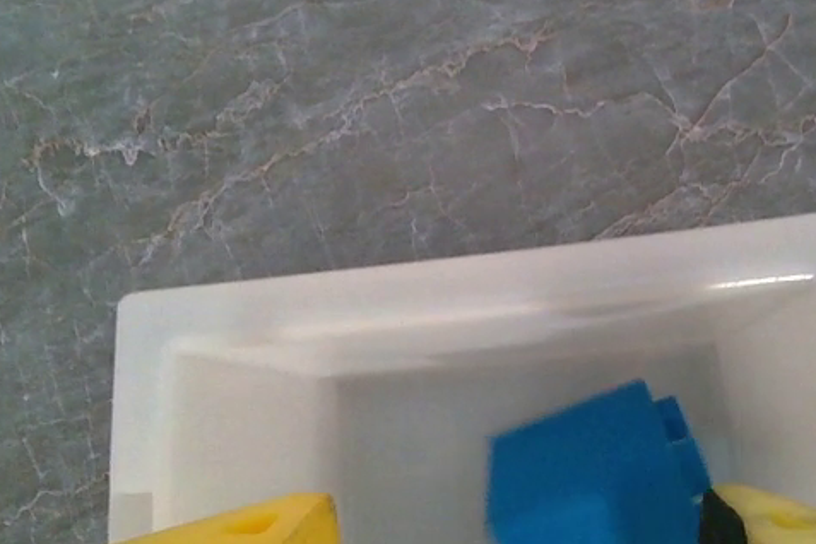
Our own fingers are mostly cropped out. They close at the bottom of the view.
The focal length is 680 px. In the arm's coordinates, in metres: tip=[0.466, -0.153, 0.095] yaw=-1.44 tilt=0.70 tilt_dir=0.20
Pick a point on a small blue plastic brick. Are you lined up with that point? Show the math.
Small blue plastic brick: at (623, 526)
Spot straight below the gripper: (518, 508)
Error right in the picture ≈ 0.019 m
Error up in the picture ≈ -0.003 m
Picture right, in the arm's axes = (cos(yaw), sin(yaw)) = (cos(-1.44), sin(-1.44)) = (0.130, -0.991)
Picture up, in the arm's axes = (-sin(yaw), cos(yaw)) = (0.991, 0.130)
Move = error right × picture right + error up × picture up = 0.019 × (0.130, -0.991) + (-0.003) × (0.991, 0.130) = (-0.001, -0.019) m
Goal = tip + move = (0.466, -0.153) + (-0.001, -0.019) = (0.465, -0.172) m
Distance to move = √((-0.001)² + (-0.019)²) = 0.019 m
Lined up (within 0.02 m)? 0.019 < 0.02, so yes
